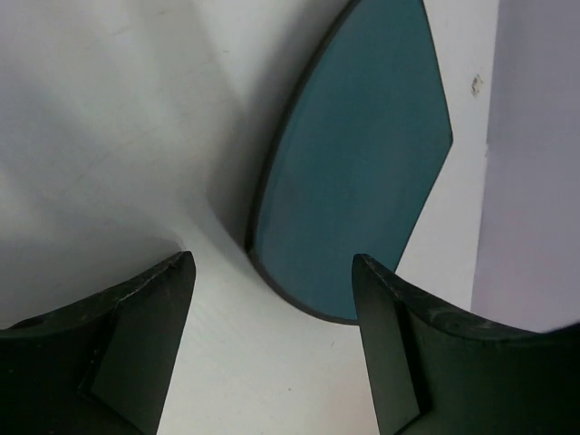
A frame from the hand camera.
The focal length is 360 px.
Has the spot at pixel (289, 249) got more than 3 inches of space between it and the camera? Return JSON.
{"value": true}
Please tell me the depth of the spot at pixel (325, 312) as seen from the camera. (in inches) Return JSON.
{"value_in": 8.7}
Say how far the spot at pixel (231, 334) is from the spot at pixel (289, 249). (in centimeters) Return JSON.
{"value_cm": 5.6}
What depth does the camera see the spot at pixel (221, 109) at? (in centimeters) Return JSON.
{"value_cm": 14.5}
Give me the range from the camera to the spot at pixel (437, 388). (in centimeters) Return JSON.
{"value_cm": 6.4}
